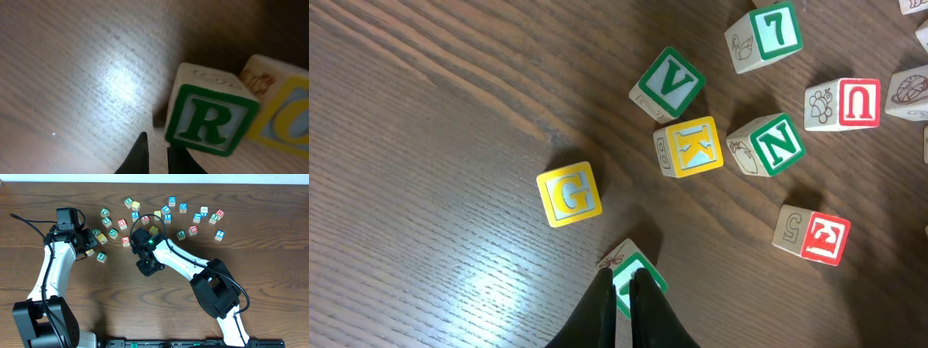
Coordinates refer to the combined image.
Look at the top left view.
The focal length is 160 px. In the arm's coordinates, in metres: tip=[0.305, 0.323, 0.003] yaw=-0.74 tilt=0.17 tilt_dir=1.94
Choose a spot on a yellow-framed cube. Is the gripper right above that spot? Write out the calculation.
Yellow-framed cube: at (284, 120)
Spot straight below the gripper: (155, 131)
Error right in the image: about 0.052 m
Error up in the image: about 0.035 m
Image right, in the arm's axes = (cos(yaw), sin(yaw)) = (cos(-0.74), sin(-0.74)) = (0.738, -0.674)
Image up, in the arm's axes = (-sin(yaw), cos(yaw)) = (0.674, 0.738)
Move = error right * image right + error up * image up = 0.052 * (0.738, -0.674) + 0.035 * (0.674, 0.738) = (0.062, -0.009) m
Target = tip + move = (0.305, 0.323) + (0.062, -0.009) = (0.367, 0.314) m
Length of the move = sqrt(0.062^2 + (-0.009)^2) = 0.063 m
Lined up (within 0.02 m)? 0.063 >= 0.02, so no
